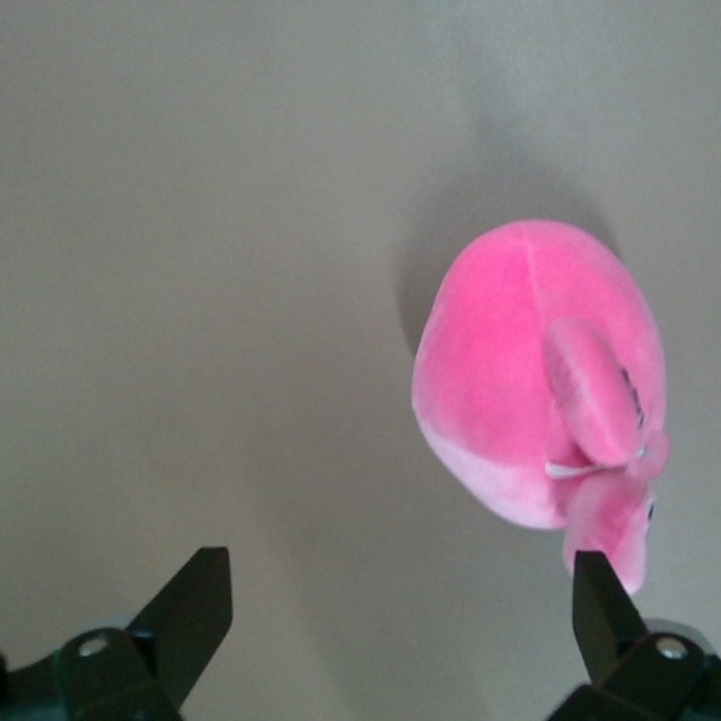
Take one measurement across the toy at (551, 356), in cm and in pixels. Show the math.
Real size ≈ 15.4 cm
Endpoints: (519, 523), (576, 228)
Apparent size = √((576 - 519)² + (523 - 228)²) = 300 px
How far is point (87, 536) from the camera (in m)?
0.49
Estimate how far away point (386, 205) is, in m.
0.38
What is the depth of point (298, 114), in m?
0.37
